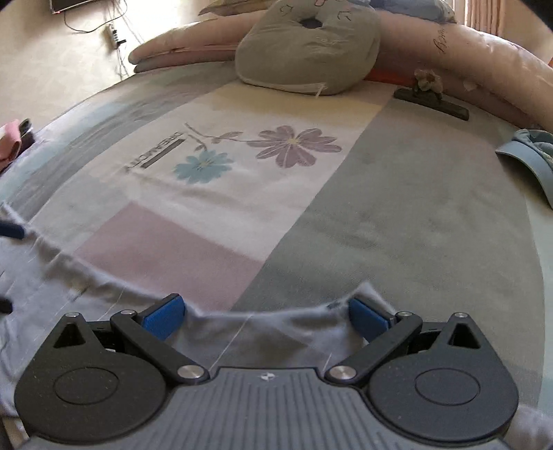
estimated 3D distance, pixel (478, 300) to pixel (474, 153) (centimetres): 24.7
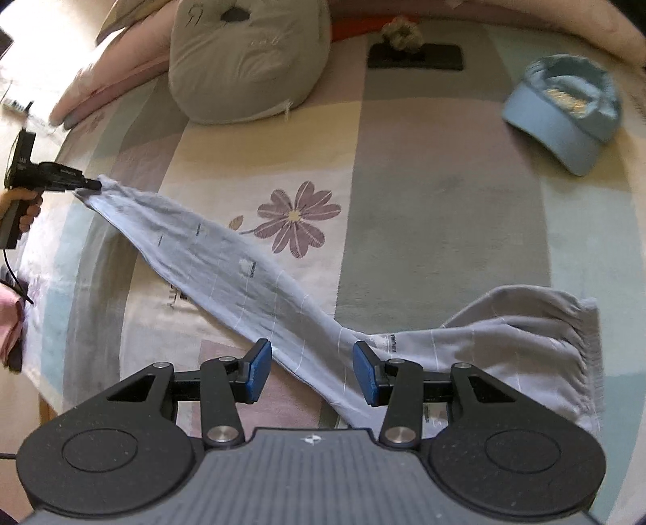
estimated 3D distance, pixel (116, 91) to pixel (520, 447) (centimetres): 108.9
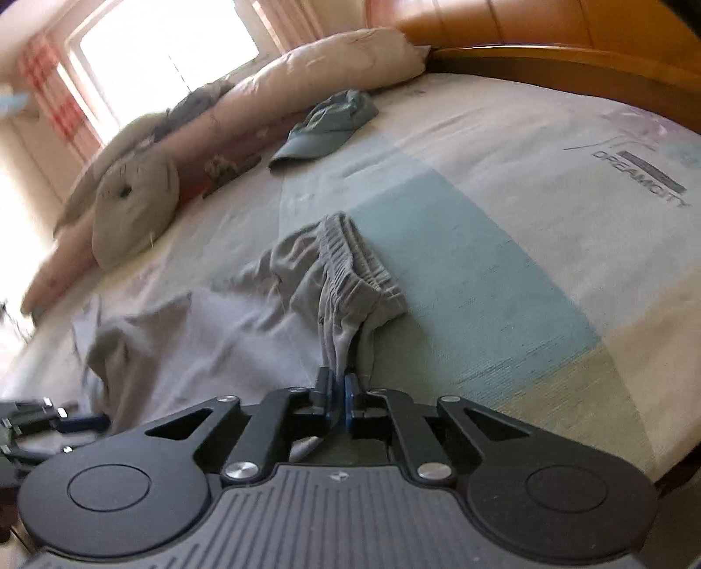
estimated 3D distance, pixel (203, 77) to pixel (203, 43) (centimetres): 29.7
